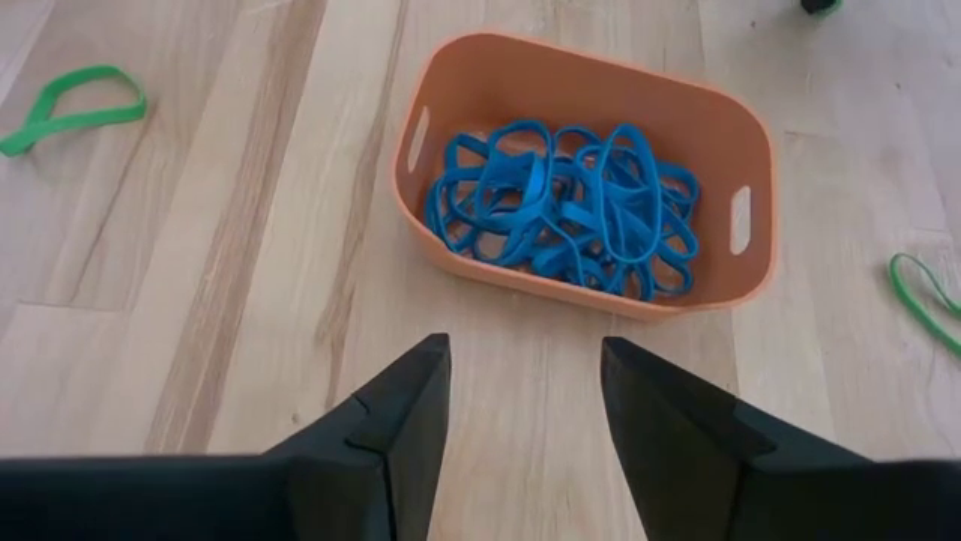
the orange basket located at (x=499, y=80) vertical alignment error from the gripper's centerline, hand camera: up: 0.060 m
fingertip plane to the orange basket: 0.153 m
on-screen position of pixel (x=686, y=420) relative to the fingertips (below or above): below
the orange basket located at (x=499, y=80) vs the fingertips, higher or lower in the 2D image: higher
